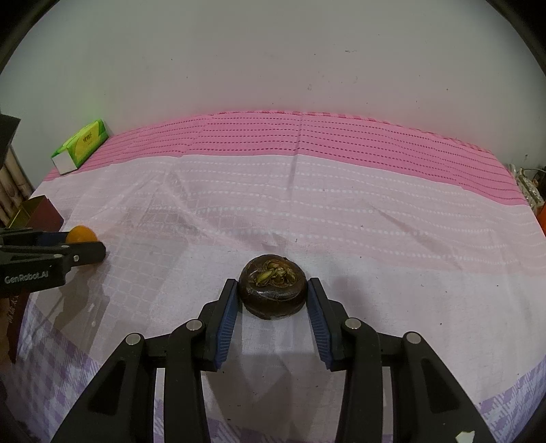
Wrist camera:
Let me know the depth of the dark brown fruit.
A) 64 mm B) 104 mm
Answer: B
What's the actual width across the dark brown fruit?
A) 24 mm B) 36 mm
Answer: B
